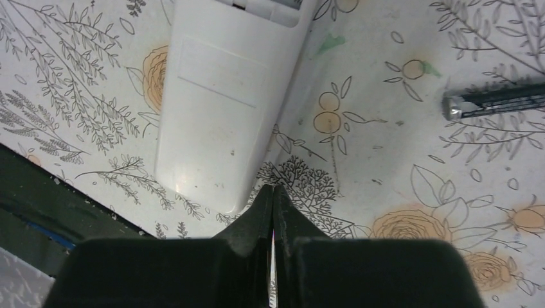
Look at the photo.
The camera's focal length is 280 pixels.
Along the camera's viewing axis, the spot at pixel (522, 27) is 9.9 cm out.
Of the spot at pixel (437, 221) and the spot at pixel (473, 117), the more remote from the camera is the spot at pixel (437, 221).
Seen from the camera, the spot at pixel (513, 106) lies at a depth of 10.1 cm.
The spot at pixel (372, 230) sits 15.1 cm from the camera.
